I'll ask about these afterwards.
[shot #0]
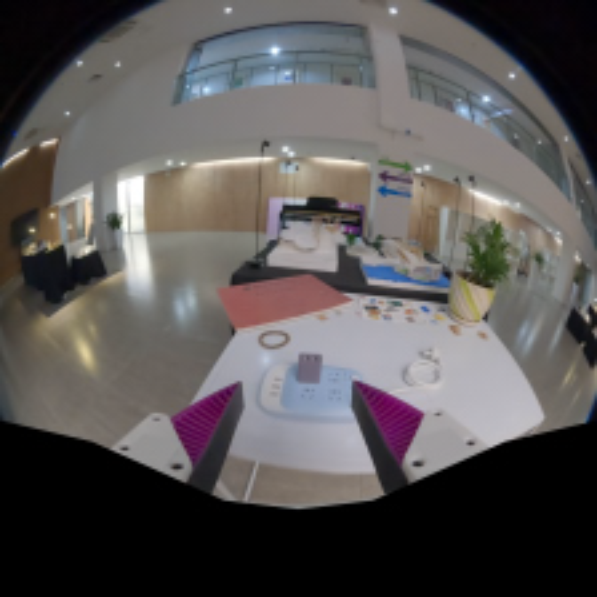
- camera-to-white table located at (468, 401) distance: 0.35 m
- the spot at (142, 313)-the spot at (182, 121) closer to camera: the spot at (142, 313)
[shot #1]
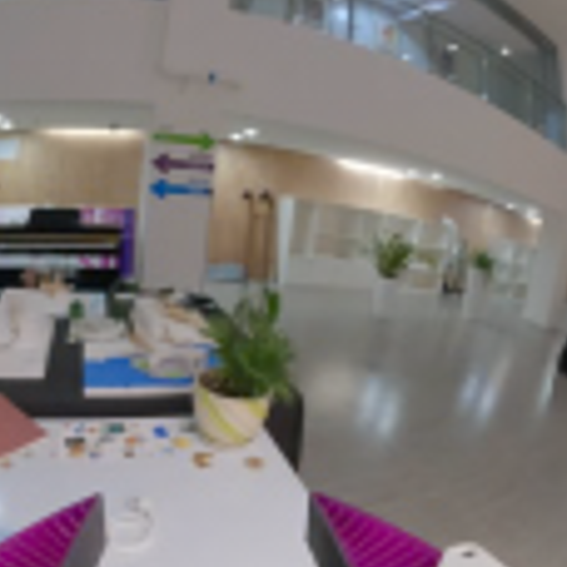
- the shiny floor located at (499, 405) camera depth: 3.54 m
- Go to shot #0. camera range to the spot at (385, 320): 0.65 m
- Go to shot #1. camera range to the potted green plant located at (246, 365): 0.91 m
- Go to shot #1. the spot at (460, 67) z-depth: 5.37 m
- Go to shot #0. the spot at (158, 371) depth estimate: 1.36 m
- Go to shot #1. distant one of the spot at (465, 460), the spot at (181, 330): the spot at (465, 460)
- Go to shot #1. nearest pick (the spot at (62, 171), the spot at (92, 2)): the spot at (92, 2)
